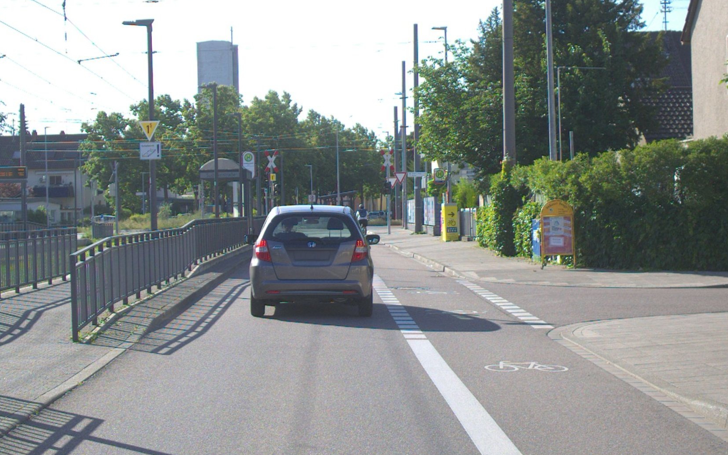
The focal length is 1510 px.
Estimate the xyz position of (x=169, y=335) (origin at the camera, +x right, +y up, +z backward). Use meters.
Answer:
(-2.27, -1.25, -17.55)

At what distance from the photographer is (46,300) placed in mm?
21681

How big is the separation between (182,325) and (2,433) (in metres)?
9.07

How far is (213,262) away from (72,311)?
13.3 m

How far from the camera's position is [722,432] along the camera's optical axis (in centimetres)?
1039

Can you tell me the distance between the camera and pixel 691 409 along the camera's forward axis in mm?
11555

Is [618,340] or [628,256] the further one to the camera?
[628,256]

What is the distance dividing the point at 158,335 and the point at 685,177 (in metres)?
16.1

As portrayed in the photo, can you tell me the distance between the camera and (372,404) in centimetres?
1180

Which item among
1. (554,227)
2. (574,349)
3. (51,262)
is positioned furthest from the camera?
(554,227)

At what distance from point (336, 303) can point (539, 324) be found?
274 centimetres

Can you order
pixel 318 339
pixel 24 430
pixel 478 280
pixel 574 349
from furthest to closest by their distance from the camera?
pixel 478 280
pixel 318 339
pixel 574 349
pixel 24 430

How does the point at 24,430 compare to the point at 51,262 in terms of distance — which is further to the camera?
the point at 51,262

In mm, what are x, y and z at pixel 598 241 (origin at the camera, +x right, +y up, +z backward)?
(5036, -299, -32502)

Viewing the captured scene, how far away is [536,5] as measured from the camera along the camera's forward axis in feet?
161

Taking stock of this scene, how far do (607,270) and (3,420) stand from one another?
22061 millimetres

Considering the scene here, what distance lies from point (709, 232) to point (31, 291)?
549 inches

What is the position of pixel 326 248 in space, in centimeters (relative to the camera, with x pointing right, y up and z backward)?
(-48, -27, -1949)

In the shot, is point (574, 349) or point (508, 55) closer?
point (574, 349)

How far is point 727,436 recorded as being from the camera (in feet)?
33.6

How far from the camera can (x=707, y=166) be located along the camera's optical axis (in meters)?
30.1

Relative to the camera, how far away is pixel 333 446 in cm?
971

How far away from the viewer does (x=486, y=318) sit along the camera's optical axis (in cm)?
2031
